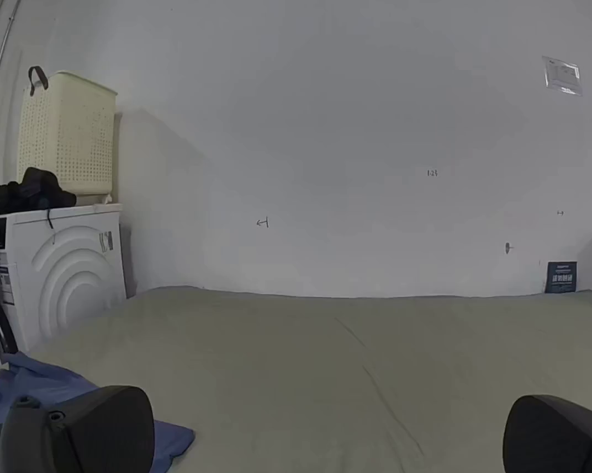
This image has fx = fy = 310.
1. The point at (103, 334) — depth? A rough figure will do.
approximately 727 millimeters
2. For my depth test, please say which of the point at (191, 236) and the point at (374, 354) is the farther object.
the point at (191, 236)
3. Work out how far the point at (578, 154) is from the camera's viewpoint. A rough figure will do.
approximately 963 millimeters
